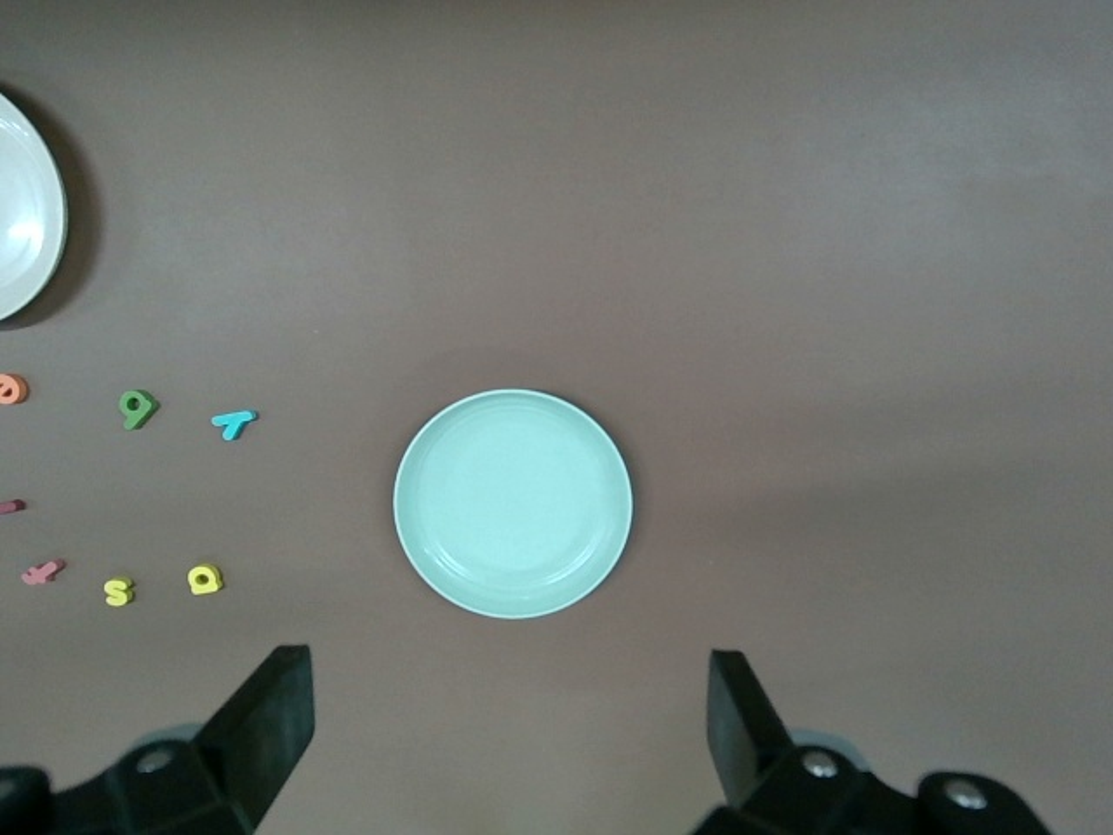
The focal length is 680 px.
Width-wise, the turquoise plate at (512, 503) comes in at 198 mm.
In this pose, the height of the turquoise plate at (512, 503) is 19 mm.
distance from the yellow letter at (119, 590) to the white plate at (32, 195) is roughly 337 mm
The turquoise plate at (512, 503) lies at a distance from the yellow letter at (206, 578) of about 284 mm.
